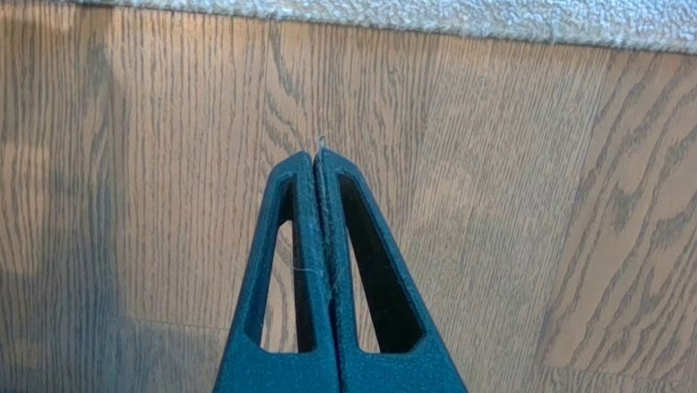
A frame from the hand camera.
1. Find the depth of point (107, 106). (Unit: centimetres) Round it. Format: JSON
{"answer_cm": 44}
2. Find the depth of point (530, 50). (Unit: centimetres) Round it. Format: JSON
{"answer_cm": 44}
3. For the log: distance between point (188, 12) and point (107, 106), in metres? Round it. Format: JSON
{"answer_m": 0.10}
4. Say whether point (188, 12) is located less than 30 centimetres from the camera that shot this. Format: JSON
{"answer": false}
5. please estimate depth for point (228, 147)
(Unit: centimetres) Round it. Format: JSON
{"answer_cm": 46}
